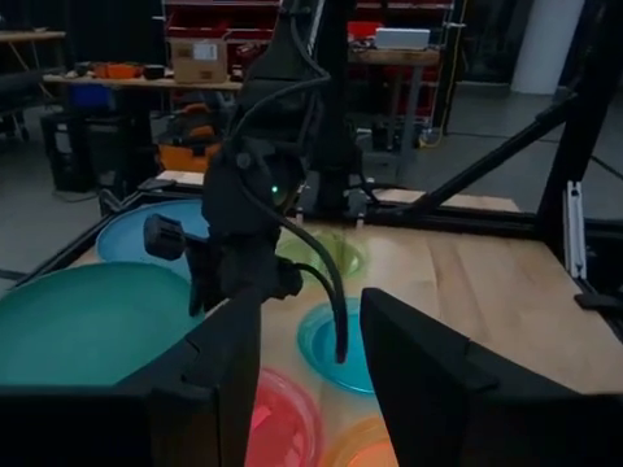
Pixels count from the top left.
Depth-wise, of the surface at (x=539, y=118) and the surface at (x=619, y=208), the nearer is the surface at (x=539, y=118).
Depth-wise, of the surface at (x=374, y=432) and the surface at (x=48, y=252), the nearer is the surface at (x=374, y=432).
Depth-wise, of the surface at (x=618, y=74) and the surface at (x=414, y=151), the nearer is the surface at (x=618, y=74).
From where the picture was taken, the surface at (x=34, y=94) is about 3.50 meters away.
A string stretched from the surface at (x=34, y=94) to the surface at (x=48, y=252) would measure 2.11 meters.
